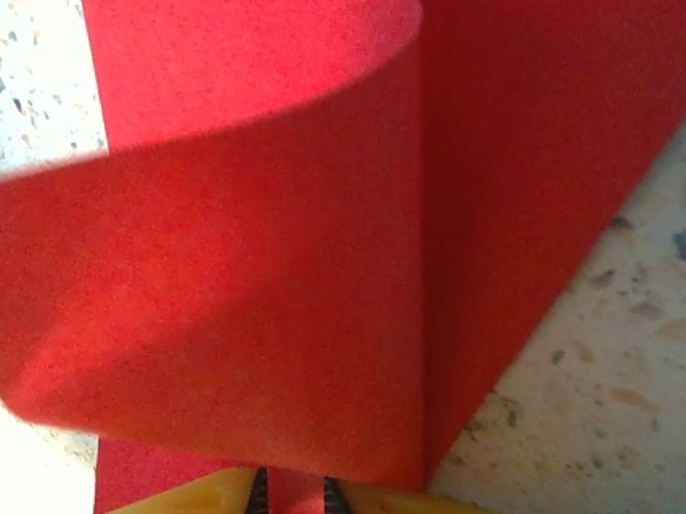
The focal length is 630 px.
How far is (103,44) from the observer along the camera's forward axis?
3.20 inches

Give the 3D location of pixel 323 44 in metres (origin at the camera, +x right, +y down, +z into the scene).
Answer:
(-0.002, -0.022, 0.066)

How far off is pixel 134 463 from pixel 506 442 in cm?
7.1

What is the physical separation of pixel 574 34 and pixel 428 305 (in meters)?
0.031

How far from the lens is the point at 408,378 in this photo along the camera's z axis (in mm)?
76

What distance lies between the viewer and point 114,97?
84 millimetres

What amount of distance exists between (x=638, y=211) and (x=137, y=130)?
0.205 ft

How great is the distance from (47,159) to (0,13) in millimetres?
24

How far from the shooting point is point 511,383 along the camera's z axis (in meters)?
0.067

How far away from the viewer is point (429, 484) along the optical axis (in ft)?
0.264

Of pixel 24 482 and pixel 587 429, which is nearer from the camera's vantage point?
pixel 587 429

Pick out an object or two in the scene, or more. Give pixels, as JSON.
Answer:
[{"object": "red paper", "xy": [259, 277]}]

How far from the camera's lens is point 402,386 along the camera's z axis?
7.7 centimetres

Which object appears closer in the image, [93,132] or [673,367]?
[673,367]

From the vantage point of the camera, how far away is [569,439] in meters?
0.065

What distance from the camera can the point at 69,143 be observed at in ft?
0.325

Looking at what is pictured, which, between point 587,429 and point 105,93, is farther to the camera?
point 105,93

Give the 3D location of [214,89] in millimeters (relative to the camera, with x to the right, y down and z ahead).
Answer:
(-16, -20, 76)
